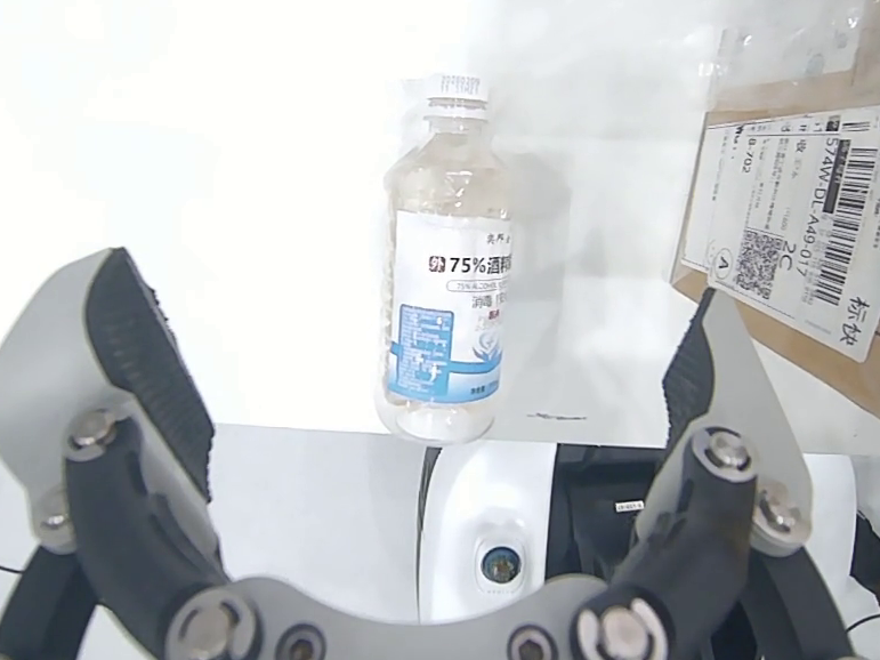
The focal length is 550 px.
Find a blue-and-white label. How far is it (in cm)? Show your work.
Position in the image: (454, 264)
Edges: (443, 402), (455, 217)
Size in the image = sqrt((455 - 443)**2 + (402 - 217)**2) = 185 px
Real size ~ 8.8 cm
Depth = focal length * real size / size in the image = 550 * 8.8 / 185 = 26.2 cm
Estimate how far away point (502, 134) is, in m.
0.296
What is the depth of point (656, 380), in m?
0.330
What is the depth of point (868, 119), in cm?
17.4
